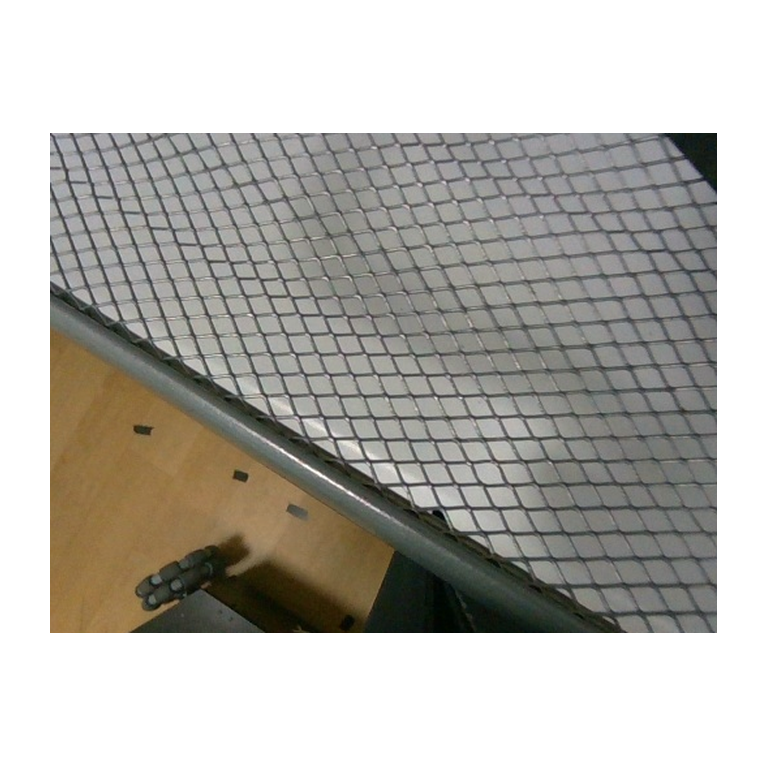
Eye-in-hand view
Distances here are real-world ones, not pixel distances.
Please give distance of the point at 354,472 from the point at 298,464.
The distance separating the point at 354,472 and the point at 298,464 is roughly 9 mm.
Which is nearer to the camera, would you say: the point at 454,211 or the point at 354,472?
Of the point at 454,211 and the point at 354,472, the camera is closer to the point at 354,472.
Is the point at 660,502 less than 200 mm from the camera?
Yes
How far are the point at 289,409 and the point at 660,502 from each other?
The straight-line distance between the point at 289,409 and the point at 660,502 is 61 mm.
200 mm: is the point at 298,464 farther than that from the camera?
No
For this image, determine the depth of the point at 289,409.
The depth of the point at 289,409 is 84 mm.
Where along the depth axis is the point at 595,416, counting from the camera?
Judging by eye, the point at 595,416 is 86 mm from the camera.
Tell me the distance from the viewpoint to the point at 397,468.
The point at 397,468 lies at roughly 83 mm from the camera.
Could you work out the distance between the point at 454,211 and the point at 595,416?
Measured point to point, the point at 454,211 and the point at 595,416 are 45 mm apart.
